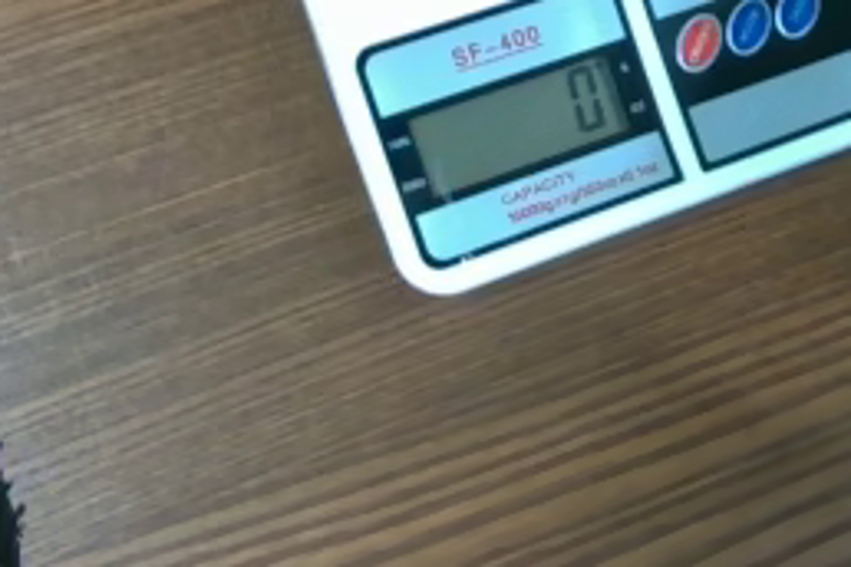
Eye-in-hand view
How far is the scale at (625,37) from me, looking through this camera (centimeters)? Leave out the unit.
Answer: 26.7
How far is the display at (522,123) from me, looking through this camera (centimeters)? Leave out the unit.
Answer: 26.0
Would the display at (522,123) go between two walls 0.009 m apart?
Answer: Nope.
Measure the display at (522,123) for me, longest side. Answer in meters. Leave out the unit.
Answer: 0.050
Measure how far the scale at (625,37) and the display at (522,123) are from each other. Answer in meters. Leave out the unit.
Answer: 0.034
